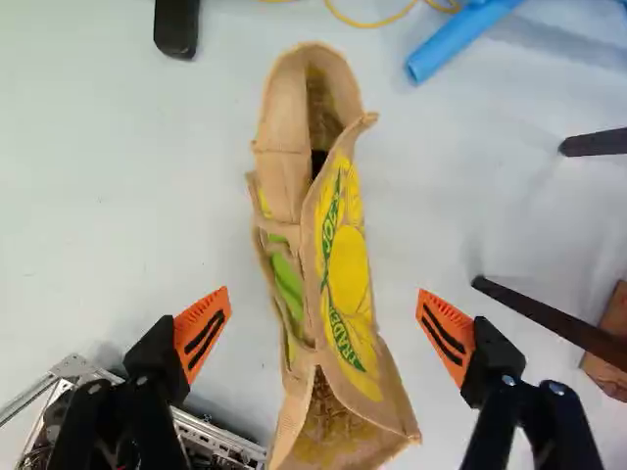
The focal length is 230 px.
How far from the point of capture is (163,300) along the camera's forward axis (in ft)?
1.739

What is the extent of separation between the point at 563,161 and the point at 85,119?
1.050 metres

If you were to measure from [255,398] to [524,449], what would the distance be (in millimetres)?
892

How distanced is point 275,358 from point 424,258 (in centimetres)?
44.4

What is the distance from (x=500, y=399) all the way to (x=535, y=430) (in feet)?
0.096

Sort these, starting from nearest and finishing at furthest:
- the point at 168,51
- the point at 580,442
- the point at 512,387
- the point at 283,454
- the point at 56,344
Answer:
the point at 580,442, the point at 512,387, the point at 283,454, the point at 168,51, the point at 56,344

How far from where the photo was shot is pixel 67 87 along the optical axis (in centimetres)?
42.7

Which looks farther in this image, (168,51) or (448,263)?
(448,263)

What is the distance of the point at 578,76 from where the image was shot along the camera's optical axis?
51.2 centimetres

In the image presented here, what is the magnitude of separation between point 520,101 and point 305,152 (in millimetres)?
579

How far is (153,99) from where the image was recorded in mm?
447

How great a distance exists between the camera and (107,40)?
1.372ft

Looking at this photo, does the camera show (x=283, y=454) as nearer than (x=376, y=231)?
Yes

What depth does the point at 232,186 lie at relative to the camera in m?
0.494

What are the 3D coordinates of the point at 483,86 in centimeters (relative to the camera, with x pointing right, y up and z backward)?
(34.9, 34.2, -49.8)

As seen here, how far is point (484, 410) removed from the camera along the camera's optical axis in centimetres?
9.2

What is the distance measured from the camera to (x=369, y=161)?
508mm

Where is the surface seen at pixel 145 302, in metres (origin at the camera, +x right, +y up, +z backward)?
(-0.399, -0.129, -0.527)

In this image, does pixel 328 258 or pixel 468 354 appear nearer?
pixel 468 354

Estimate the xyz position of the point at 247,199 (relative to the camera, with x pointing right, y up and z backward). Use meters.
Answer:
(-0.159, 0.098, -0.502)

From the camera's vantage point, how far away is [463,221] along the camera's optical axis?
558 mm

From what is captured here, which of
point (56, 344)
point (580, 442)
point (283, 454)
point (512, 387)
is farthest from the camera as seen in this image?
point (56, 344)

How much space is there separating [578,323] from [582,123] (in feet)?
1.646
